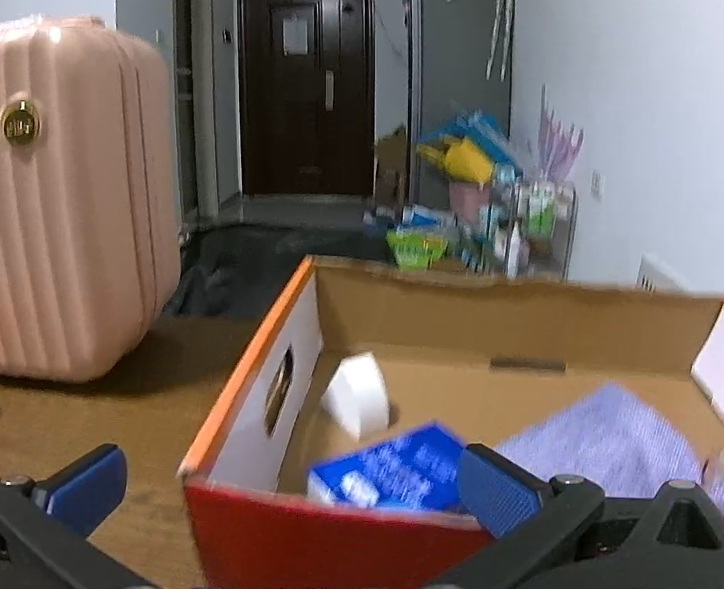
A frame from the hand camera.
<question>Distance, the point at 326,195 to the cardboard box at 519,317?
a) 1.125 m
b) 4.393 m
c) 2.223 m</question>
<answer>b)</answer>
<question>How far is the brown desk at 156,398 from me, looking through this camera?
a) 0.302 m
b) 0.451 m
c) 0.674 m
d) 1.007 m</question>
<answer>a)</answer>
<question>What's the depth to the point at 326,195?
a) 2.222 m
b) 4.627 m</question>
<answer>b)</answer>
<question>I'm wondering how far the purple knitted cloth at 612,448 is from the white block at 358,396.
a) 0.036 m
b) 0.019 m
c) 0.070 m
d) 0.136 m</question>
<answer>d)</answer>
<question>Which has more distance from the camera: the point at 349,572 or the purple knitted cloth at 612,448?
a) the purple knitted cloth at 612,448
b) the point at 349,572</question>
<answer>a)</answer>
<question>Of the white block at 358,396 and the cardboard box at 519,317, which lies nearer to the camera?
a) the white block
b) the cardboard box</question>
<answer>a)</answer>
